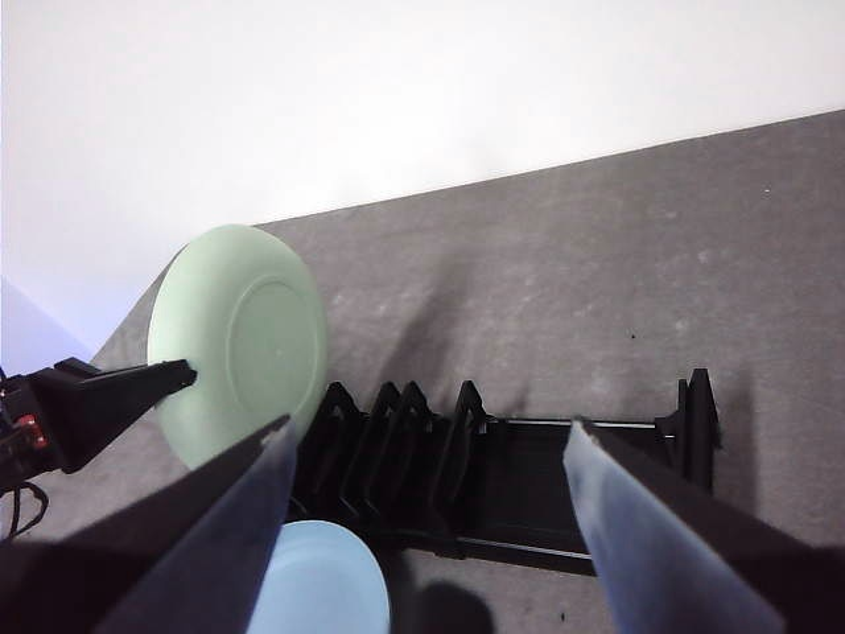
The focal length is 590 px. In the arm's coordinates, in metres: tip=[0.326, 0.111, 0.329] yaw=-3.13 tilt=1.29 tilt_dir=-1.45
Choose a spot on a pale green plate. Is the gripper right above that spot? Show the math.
Pale green plate: at (239, 311)
Going straight down, the gripper lands: below the picture
Error right in the picture: about -0.185 m
Error up in the picture: about 0.247 m
Picture right, in the arm's axes = (cos(yaw), sin(yaw)) = (cos(-3.13), sin(-3.13)) = (-1.000, -0.012)
Picture up, in the arm's axes = (-sin(yaw), cos(yaw)) = (0.012, -1.000)
Move = error right * picture right + error up * picture up = -0.185 * (-1.000, -0.012) + 0.247 * (0.012, -1.000) = (0.188, -0.245) m
Target = tip + move = (0.326, 0.111) + (0.188, -0.245) = (0.514, -0.134) m
Length of the move = sqrt(0.188^2 + (-0.245)^2) = 0.309 m
Lined up (within 0.02 m)? 0.309 >= 0.02, so no
